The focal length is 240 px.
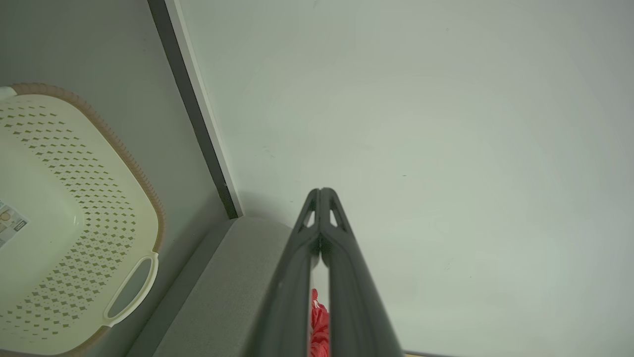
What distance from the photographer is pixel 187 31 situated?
486 mm

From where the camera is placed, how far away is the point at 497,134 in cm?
45.5

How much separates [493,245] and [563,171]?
0.772 feet

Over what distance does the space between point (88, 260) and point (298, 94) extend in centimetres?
47.3

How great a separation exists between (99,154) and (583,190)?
88.3 cm

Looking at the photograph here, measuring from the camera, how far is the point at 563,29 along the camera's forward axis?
34.4 centimetres

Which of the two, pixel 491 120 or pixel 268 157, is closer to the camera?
pixel 491 120

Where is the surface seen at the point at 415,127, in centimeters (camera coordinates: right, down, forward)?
(19.9, -12.5, 48.6)

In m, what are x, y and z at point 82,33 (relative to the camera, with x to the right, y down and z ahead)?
(-0.387, -0.256, 0.365)

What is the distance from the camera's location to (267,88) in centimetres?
52.6

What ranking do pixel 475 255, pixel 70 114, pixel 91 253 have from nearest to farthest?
pixel 70 114 < pixel 91 253 < pixel 475 255

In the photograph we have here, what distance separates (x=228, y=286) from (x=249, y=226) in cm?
16.7

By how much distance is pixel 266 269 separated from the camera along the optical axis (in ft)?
1.934

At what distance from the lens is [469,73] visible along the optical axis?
408 millimetres

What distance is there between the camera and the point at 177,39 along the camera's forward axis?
498mm

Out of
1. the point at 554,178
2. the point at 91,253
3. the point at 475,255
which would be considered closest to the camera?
the point at 91,253

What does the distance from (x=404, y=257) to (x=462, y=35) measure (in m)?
0.556

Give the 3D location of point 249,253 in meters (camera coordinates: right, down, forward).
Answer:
(-0.172, 0.163, 0.604)

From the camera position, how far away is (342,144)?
0.548m

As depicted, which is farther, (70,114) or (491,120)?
(491,120)

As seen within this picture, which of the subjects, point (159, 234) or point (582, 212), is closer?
point (159, 234)

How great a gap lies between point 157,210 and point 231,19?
1.278 ft

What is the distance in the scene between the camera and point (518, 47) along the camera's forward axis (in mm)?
374
